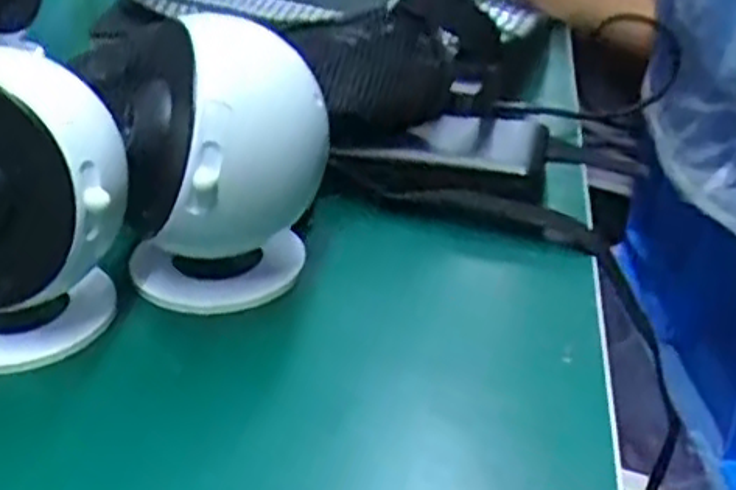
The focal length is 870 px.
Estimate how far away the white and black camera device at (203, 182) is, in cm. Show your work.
Opposite edges: (203, 12), (203, 314)
Physical span ~ 13.6 cm
Span in pixels = 314 - 12 = 302 px
Distance = focal length * physical span / span in pixels = 870 * 13.6 / 302 = 39.2 cm
